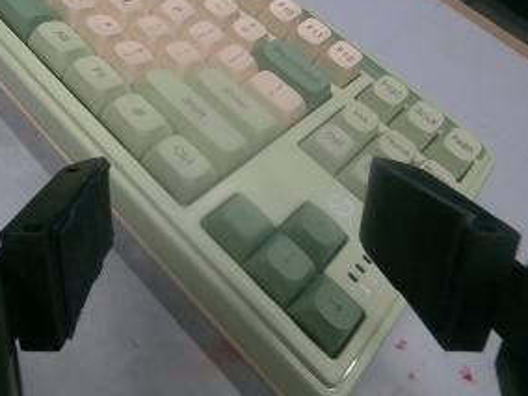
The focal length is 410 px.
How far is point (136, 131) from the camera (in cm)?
14.0
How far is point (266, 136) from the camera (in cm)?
15.7
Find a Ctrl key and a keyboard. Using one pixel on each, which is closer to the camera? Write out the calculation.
Ctrl key: at (175, 162), depth: about 13.7 cm
Keyboard: at (171, 67), depth: about 16.6 cm
Depths: 13.7 < 16.6
Closer: Ctrl key
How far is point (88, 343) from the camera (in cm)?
12.3
